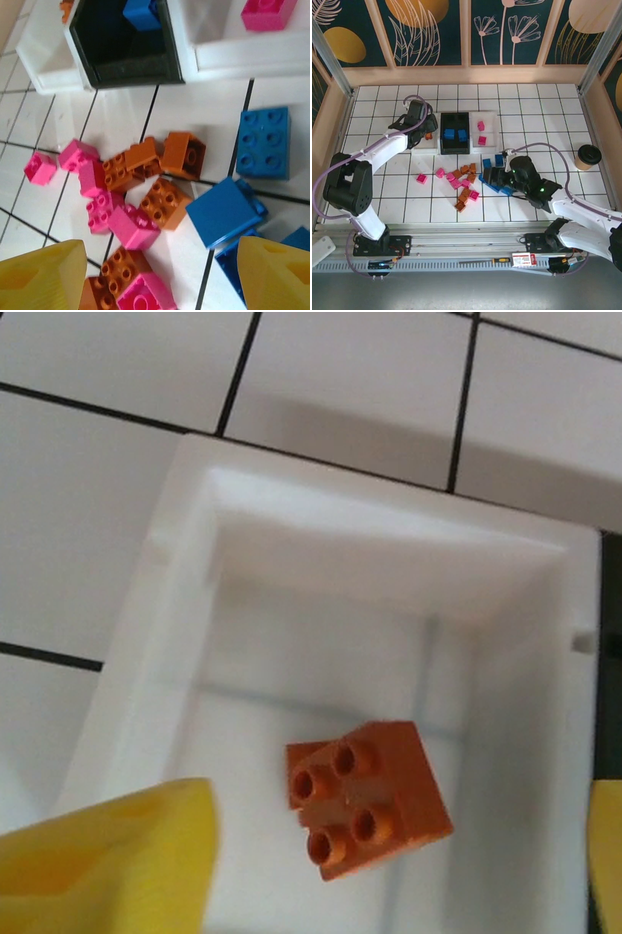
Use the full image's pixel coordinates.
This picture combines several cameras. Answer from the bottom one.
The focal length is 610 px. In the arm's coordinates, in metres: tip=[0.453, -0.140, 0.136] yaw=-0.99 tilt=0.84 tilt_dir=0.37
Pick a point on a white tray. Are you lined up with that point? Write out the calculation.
White tray: at (366, 547)
Going straight down, the gripper lands at: (333, 812)
Gap right in the image ≈ 0.006 m
Gap up in the image ≈ 0.076 m
Image right, in the arm's axes = (cos(yaw), sin(yaw)) = (cos(-0.99), sin(-0.99)) = (0.549, -0.836)
Image up, in the arm's axes = (-sin(yaw), cos(yaw)) = (0.836, 0.549)
Move = gap right · image right + gap up · image up = 0.006 · (0.549, -0.836) + 0.076 · (0.836, 0.549) = (0.067, 0.037) m
New position = tip + move = (0.453, -0.140) + (0.067, 0.037) = (0.520, -0.103) m
Length of the move = √(0.067² + 0.037²) = 0.077 m
Lined up (within 0.02 m)? 0.077 ≥ 0.02, so no
